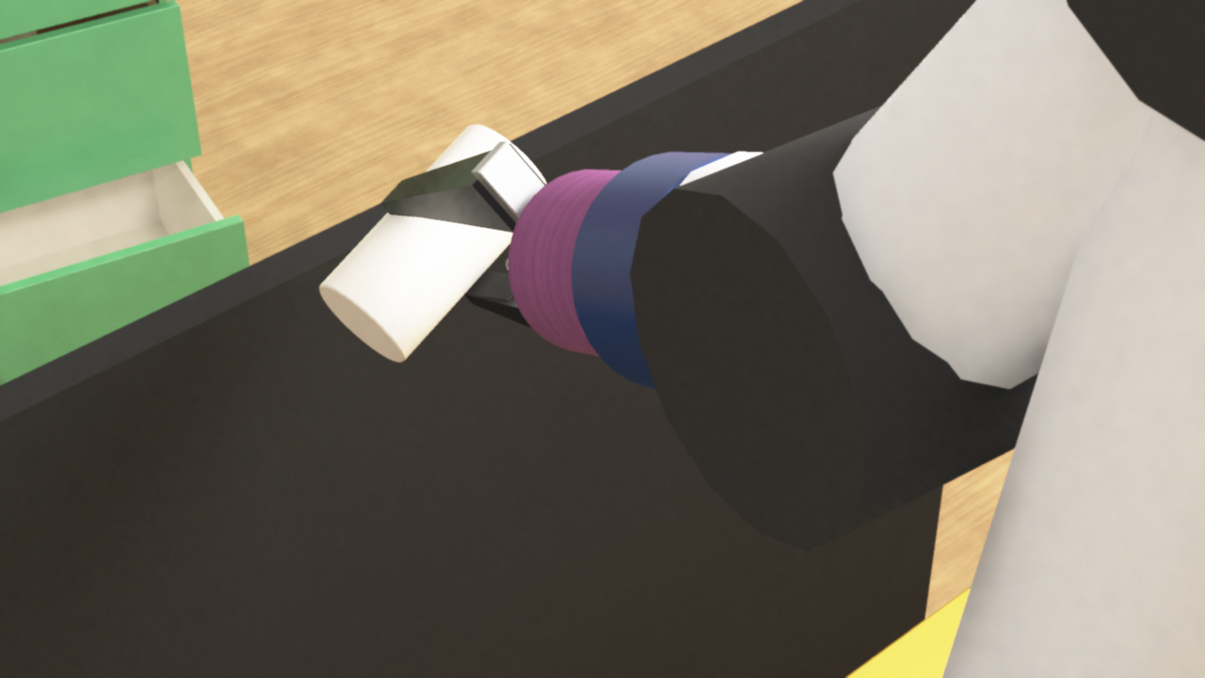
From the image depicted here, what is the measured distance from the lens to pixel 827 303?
18.10 inches

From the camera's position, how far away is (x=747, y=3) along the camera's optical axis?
2.78 m

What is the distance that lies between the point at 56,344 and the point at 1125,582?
148.7cm

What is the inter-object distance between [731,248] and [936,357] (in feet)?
0.18

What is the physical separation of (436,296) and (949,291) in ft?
1.07

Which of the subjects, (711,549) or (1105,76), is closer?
(1105,76)

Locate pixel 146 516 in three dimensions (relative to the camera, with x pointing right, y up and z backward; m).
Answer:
(-0.201, -0.078, -0.911)

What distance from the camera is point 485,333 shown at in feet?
3.31

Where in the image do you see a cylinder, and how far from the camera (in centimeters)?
(413, 267), 74.1 centimeters

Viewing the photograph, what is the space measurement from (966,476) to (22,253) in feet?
3.14

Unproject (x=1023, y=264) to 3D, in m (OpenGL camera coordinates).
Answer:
(0.087, 0.016, -0.428)

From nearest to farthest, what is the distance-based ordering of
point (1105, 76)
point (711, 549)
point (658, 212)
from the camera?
point (1105, 76) < point (658, 212) < point (711, 549)

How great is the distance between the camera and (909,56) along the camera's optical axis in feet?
3.75

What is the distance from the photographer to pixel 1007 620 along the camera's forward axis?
0.47m

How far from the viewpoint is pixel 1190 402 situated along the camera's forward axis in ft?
1.30

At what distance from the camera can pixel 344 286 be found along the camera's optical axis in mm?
739

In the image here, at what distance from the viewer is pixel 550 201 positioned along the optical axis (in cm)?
63.9

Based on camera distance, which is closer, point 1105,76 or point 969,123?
point 1105,76
